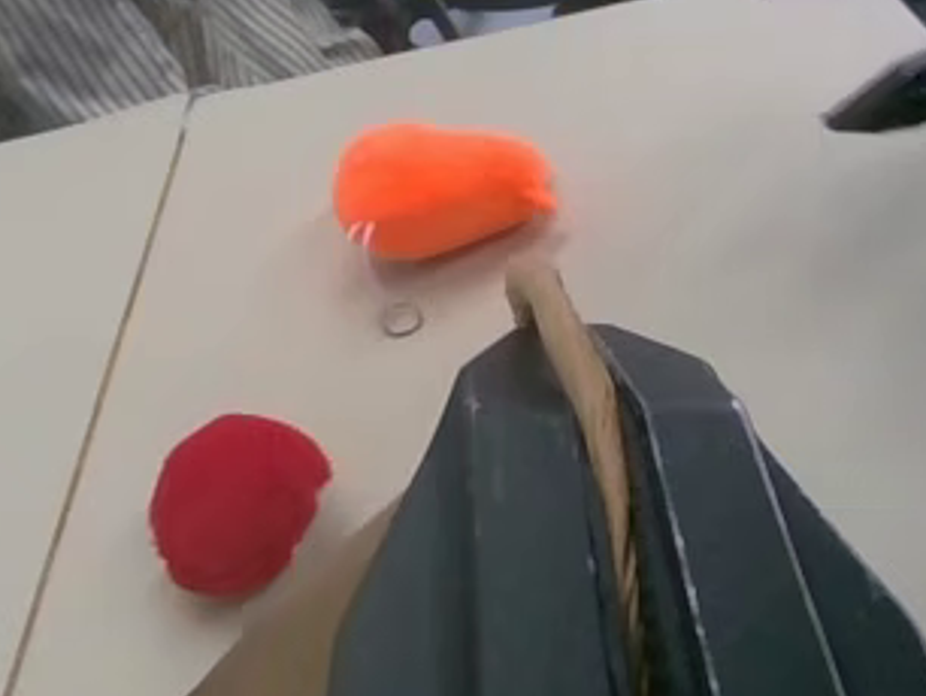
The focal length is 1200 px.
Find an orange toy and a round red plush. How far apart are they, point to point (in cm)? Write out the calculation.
Orange toy: pixel (425, 192), depth: about 51.8 cm
Round red plush: pixel (237, 488), depth: about 39.1 cm
Difference across the image: about 12.2 cm
Depth difference = 51.8 - 39.1 = 12.7 cm
Total distance = sqrt(difference across the image^2 + depth difference^2) = sqrt(12.2^2 + 12.7^2) = 17.6 cm
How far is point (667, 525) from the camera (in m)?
0.067
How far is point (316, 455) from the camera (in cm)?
40.5
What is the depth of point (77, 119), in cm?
92.9
